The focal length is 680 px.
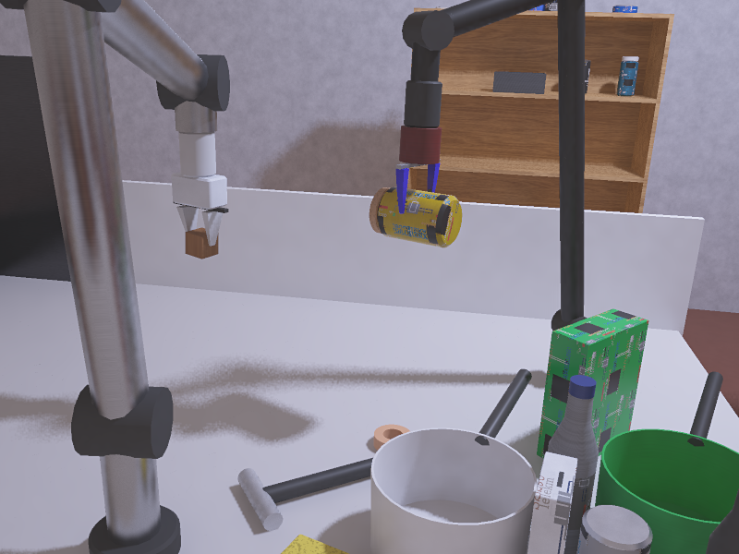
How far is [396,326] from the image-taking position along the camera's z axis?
5.127 feet

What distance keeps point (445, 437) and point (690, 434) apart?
1.096ft

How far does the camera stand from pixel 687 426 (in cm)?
117.7

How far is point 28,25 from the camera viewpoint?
0.586m

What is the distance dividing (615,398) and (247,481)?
57.3 cm

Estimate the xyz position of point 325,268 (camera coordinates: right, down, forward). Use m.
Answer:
(-0.108, -0.022, 1.685)

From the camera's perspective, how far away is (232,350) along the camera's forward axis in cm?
141.1

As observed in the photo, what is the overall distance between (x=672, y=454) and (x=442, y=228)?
0.450m

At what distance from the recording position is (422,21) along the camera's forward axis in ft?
3.124

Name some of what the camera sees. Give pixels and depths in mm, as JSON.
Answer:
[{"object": "block", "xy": [199, 244], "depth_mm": 1069}, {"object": "box", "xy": [599, 358], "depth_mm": 996}, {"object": "hammer", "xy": [296, 488], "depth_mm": 943}, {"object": "jar", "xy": [417, 217], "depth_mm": 1022}]

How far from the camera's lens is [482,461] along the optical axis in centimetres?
92.0

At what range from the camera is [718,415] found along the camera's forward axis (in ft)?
3.985

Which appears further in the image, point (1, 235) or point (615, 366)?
point (1, 235)

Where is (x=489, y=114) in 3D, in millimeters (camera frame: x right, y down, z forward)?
(480, -654, 2737)

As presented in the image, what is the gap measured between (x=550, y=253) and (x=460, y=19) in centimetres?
73.8

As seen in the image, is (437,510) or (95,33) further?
(437,510)

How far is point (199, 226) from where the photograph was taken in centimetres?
170.5

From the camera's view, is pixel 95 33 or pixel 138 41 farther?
pixel 138 41
